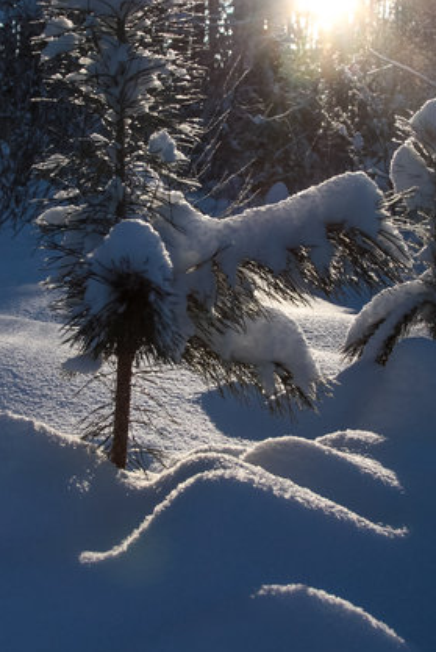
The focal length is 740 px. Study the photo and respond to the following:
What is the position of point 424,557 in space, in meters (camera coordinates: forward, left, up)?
(1.20, -0.33, -0.36)

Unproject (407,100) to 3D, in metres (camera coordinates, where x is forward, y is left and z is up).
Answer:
(7.44, -1.95, 2.32)

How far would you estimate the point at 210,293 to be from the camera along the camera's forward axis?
1.17 metres

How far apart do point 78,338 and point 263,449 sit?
49 centimetres

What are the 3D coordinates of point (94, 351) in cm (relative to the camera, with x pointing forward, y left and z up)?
(114, 19, -4)

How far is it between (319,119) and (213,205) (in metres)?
2.01

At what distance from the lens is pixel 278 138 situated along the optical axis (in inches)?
314

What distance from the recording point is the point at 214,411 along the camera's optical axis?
86.7 inches

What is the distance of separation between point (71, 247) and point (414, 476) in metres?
0.80

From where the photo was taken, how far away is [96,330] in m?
1.10

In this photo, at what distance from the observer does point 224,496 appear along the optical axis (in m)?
1.13

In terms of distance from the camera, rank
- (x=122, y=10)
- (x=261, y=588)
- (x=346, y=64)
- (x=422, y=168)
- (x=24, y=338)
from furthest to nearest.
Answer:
(x=346, y=64), (x=24, y=338), (x=422, y=168), (x=122, y=10), (x=261, y=588)

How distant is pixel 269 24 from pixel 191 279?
8.95 meters

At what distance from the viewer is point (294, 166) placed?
748 cm

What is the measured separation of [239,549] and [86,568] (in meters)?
0.22

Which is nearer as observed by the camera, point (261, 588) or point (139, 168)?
point (261, 588)

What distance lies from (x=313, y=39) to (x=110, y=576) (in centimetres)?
904

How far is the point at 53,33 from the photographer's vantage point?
1.20 meters

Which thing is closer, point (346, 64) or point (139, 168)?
point (139, 168)

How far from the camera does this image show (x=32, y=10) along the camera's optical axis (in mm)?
6414

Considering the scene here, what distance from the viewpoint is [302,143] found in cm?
745

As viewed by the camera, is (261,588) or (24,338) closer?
(261,588)

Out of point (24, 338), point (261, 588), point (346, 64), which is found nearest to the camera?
point (261, 588)
